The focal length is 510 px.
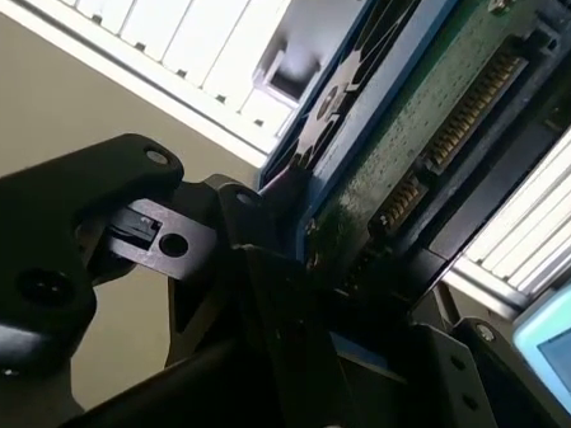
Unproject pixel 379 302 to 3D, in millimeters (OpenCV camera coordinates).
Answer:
(21, 19, 109)

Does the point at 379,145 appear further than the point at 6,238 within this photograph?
Yes

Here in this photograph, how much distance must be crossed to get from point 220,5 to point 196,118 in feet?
0.339

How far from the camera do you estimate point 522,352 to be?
540 millimetres

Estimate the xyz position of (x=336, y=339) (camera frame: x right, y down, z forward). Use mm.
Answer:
(11, 27, 105)

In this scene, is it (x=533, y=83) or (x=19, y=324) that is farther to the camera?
(x=533, y=83)

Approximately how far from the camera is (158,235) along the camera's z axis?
0.109 meters

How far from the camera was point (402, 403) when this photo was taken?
9.2cm

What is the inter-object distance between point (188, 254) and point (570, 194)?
1.599ft

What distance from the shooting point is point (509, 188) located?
98 mm

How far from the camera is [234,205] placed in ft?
0.389

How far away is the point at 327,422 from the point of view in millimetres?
69

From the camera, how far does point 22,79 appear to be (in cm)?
49.1

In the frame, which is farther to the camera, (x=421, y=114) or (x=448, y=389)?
(x=421, y=114)

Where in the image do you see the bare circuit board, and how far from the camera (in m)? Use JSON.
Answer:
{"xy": [434, 116], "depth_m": 0.103}

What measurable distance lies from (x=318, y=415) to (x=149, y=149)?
0.074m

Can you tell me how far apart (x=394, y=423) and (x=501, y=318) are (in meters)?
0.547

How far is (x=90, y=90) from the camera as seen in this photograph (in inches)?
19.11
